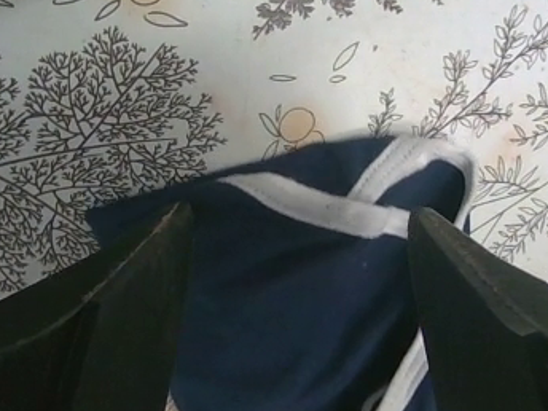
How far away does the navy cloth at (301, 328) sit from the point where this was shot?
Answer: ~18.1 cm
